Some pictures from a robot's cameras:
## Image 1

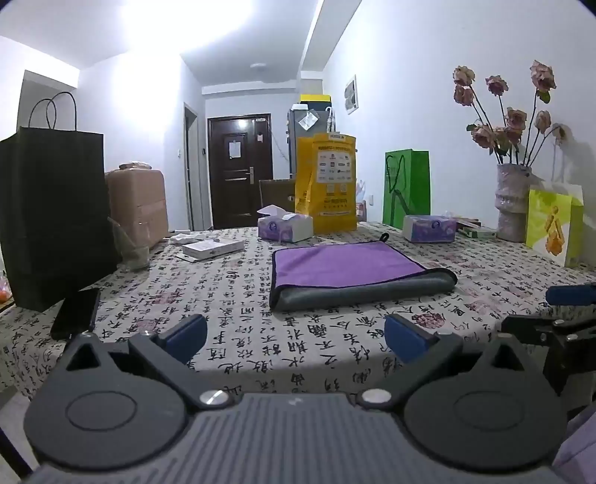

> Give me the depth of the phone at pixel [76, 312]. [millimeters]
321 mm
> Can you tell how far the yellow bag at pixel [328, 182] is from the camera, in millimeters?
805 mm
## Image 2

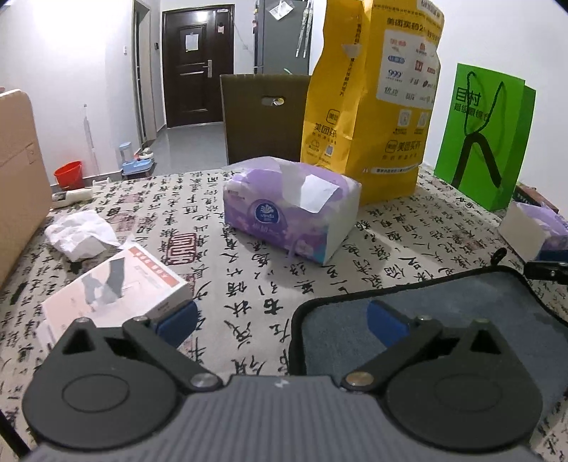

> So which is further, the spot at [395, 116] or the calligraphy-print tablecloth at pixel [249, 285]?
the spot at [395, 116]
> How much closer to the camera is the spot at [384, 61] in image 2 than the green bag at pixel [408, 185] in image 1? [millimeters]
587 mm
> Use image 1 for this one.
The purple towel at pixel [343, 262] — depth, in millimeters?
556 mm
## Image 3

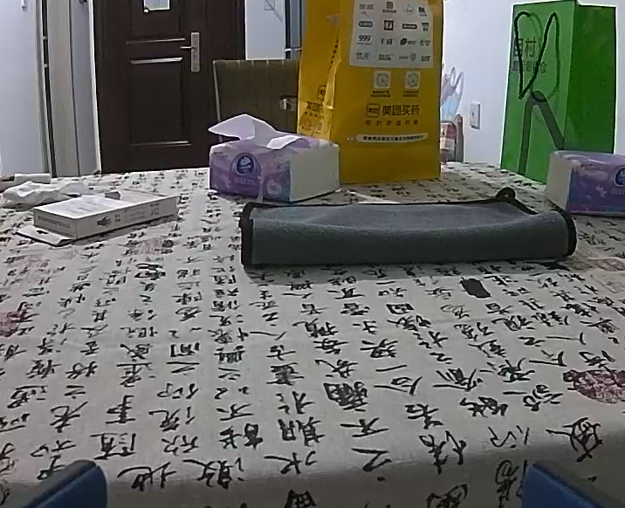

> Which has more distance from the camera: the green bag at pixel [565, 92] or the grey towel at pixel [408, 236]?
the green bag
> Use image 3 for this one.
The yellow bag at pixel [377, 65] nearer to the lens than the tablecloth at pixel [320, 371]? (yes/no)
no
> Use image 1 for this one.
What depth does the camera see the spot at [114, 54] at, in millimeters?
2250 mm
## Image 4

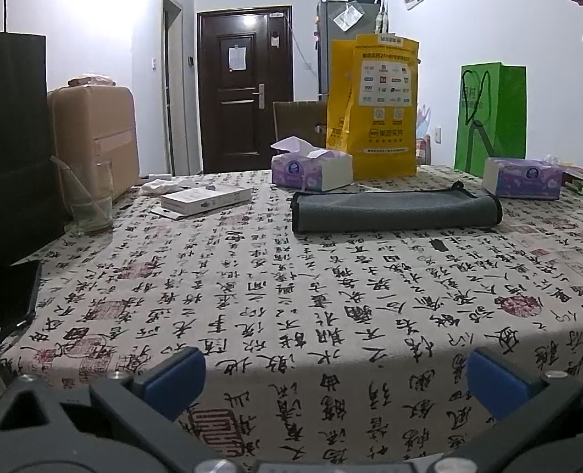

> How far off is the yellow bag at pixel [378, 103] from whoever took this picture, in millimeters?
781 mm
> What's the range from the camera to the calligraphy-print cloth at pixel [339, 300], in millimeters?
355 mm
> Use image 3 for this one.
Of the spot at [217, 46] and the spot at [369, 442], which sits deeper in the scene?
the spot at [217, 46]
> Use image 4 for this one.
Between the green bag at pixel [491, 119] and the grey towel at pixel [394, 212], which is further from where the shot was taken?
the green bag
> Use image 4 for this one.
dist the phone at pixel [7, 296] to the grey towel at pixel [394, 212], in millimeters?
478 mm
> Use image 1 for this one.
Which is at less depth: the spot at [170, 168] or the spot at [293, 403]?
the spot at [293, 403]
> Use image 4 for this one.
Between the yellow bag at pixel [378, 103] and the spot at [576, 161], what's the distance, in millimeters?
708 mm
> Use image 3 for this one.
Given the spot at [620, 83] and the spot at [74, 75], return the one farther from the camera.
the spot at [74, 75]
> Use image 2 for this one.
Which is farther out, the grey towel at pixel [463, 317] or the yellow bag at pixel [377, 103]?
the yellow bag
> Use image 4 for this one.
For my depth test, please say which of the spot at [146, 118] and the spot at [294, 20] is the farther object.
the spot at [294, 20]
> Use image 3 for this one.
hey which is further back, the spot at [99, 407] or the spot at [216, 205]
the spot at [216, 205]
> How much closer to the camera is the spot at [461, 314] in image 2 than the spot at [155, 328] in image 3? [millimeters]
218 mm
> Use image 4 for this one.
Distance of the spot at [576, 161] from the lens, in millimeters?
998 mm
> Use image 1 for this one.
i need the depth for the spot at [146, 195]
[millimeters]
680 mm
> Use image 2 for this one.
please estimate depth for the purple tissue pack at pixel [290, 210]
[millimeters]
250 mm
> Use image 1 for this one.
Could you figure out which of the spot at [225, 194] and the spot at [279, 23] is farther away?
the spot at [225, 194]
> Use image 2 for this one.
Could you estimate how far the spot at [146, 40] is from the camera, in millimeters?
2649 mm
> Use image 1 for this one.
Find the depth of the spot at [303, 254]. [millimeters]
598 mm
